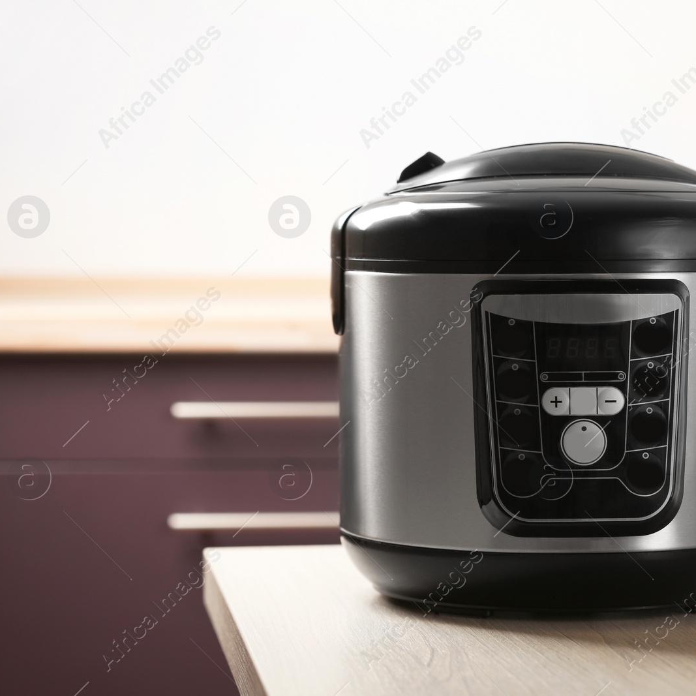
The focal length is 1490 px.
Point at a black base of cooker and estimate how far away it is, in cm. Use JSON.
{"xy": [564, 576], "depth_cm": 87.8}
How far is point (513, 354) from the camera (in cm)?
88.7
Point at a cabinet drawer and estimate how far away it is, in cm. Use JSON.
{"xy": [124, 409], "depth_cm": 188.1}
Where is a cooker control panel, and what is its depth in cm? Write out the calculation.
Pixel: (580, 409)
Edge pixels: (570, 534), (591, 294)
Apparent size = sqrt((591 - 570)**2 + (534 - 294)**2) = 241 px
Physical size ~ 14.3 cm
Distance from the camera = focal length * physical size / apparent size = 1490 * 14.3 / 241 = 88.4 cm
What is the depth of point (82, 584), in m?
1.855
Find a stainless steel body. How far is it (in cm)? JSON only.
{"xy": [441, 417], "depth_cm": 89.1}
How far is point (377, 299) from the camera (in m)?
0.916
